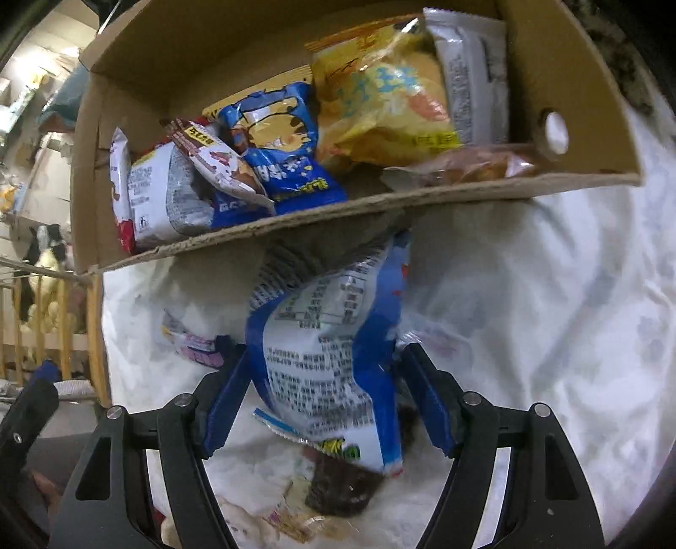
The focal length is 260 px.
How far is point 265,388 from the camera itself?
0.307 ft

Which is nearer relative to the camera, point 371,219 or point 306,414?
point 306,414

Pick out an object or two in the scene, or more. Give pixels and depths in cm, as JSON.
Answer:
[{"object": "dark flat wrapped bar", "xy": [338, 490], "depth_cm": 11.1}, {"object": "blue-and-white crinkly foil snack bag", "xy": [325, 359], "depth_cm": 8.2}]

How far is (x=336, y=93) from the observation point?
0.107 meters

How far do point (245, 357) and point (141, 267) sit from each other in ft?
0.671

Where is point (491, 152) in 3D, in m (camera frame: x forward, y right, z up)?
(0.072, 0.059, 0.047)

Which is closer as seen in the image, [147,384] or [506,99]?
[506,99]

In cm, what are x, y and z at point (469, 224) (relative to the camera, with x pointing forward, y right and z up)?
(11.5, 7.1, 2.9)

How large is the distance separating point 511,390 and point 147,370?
29.1cm

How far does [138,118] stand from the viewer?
0.152 meters

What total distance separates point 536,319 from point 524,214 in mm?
55

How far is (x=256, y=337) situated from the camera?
0.313 ft

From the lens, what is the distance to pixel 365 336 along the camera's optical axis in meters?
0.088

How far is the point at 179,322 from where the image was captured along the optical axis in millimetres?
186

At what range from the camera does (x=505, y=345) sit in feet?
0.332

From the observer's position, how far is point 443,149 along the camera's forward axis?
0.288ft

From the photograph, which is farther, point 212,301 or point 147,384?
point 147,384

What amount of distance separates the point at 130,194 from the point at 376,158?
0.492ft
